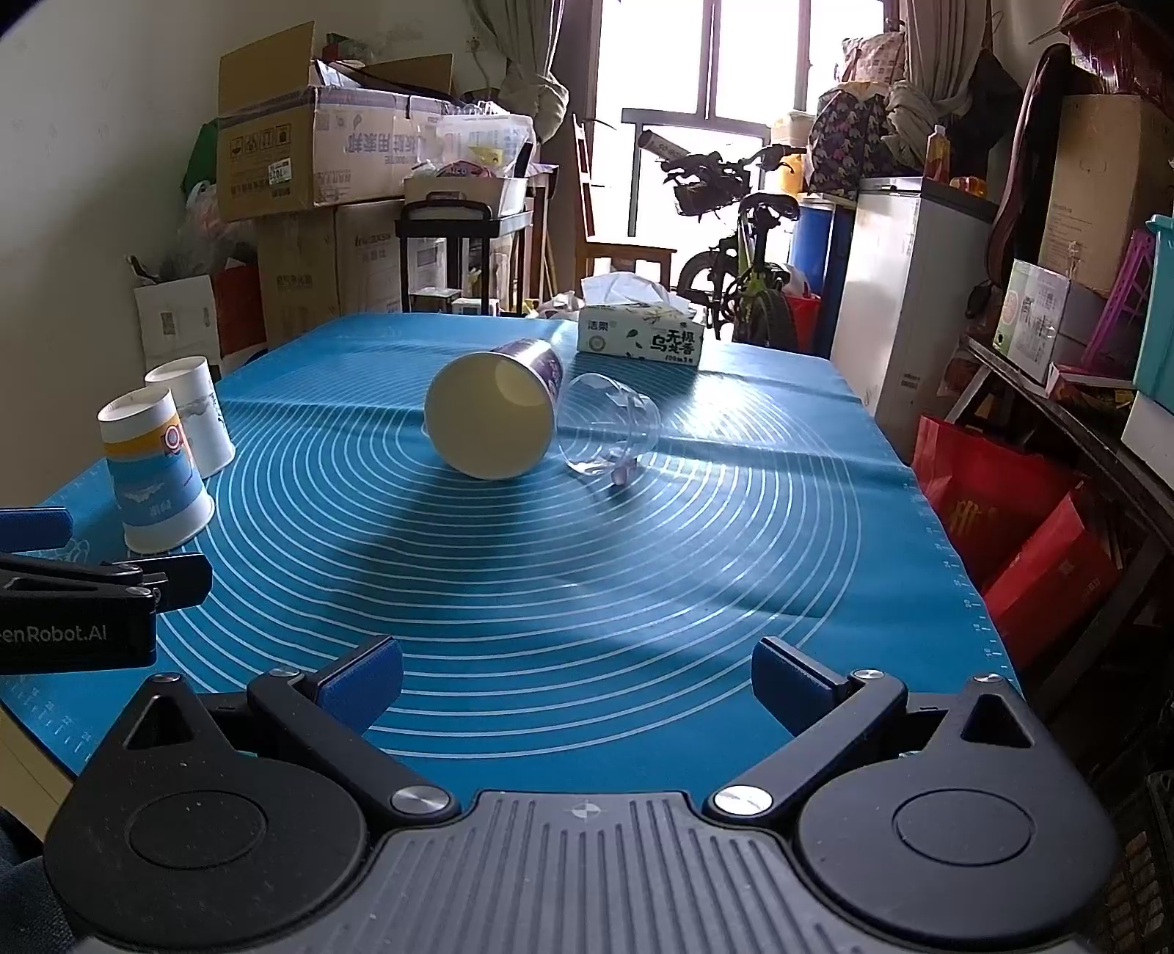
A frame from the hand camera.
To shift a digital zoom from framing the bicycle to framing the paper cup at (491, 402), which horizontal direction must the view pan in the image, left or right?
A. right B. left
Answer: B
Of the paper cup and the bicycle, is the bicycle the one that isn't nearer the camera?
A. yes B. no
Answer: A
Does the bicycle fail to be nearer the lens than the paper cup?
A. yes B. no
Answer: A
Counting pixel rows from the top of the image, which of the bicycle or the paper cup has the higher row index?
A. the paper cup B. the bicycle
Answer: A
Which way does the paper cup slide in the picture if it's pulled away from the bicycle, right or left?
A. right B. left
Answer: B
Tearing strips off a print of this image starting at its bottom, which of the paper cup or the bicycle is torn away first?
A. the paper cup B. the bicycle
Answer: A
